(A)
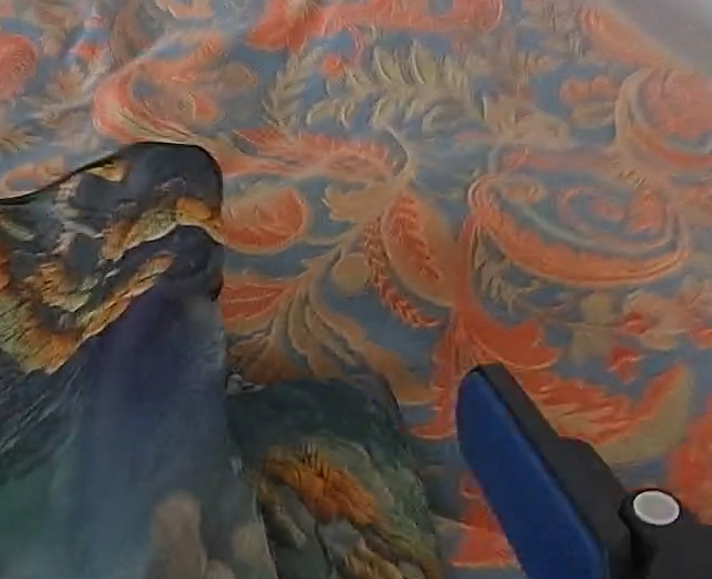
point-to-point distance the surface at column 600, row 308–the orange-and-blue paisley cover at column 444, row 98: 128mm
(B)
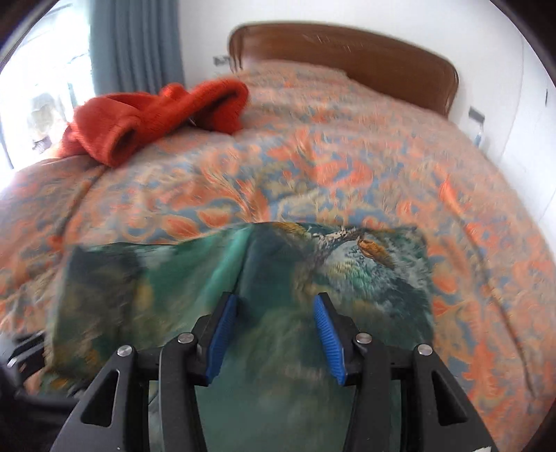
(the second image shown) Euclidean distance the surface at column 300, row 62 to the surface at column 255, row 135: 1255mm
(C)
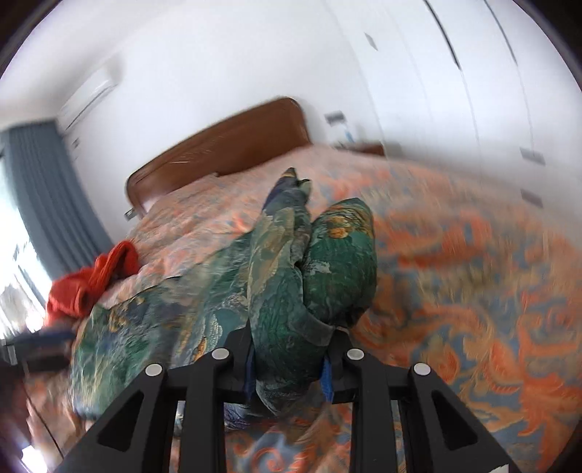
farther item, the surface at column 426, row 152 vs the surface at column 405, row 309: the surface at column 426, row 152
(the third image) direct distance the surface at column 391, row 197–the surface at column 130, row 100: 2357mm
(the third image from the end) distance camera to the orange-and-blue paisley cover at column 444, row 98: 297mm
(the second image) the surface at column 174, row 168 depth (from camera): 288mm
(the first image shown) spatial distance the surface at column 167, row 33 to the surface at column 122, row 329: 243mm
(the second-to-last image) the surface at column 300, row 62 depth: 1085mm
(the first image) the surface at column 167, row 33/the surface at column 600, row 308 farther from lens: the surface at column 167, row 33
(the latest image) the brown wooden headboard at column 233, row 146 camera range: 1636mm
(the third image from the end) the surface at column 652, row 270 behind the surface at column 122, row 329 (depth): 91mm
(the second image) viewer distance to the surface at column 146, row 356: 65mm
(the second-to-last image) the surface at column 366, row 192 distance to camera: 268mm
